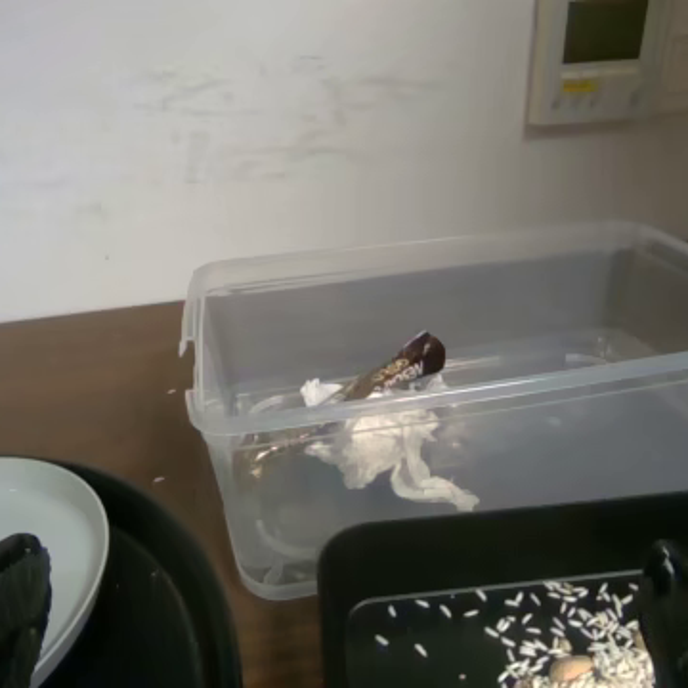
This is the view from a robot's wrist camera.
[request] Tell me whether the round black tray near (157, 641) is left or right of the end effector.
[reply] It's left for the round black tray near (157, 641).
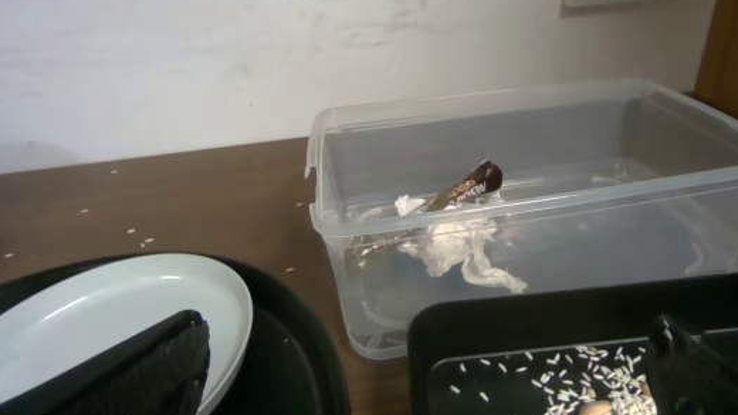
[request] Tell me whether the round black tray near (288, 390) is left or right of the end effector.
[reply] It's left for the round black tray near (288, 390).
